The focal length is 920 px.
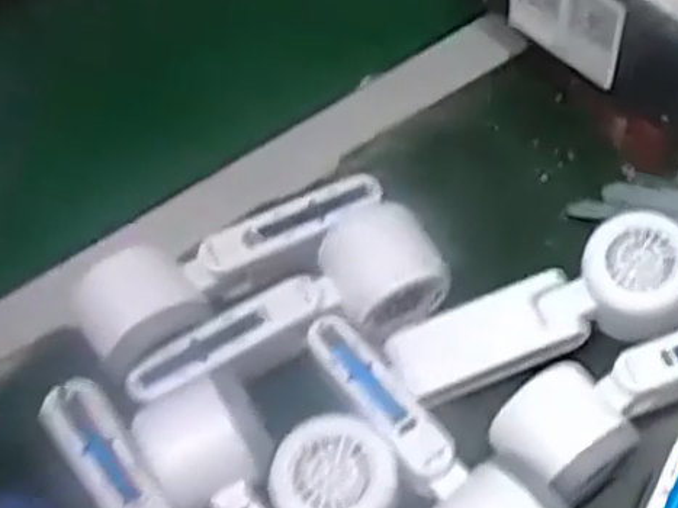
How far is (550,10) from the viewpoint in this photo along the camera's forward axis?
501mm

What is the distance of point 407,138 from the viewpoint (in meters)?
0.56

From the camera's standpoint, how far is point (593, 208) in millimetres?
522

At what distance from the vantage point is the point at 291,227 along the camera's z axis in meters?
0.50

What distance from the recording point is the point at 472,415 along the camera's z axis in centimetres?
46.7

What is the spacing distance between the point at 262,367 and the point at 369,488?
0.288 ft

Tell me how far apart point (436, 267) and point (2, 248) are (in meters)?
0.27

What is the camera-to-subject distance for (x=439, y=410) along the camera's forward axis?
0.47 meters

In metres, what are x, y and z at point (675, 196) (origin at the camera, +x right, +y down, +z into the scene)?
(0.196, -0.033, 0.513)

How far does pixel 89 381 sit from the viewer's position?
463 millimetres

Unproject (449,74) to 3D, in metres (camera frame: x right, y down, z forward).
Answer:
(0.072, -0.110, 0.577)

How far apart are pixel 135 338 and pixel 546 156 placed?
25.8cm

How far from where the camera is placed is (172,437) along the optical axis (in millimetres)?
431

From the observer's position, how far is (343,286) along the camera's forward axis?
0.47 m

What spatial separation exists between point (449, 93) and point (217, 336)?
0.22 meters

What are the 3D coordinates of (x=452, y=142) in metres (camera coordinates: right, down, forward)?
(0.071, -0.066, 0.557)
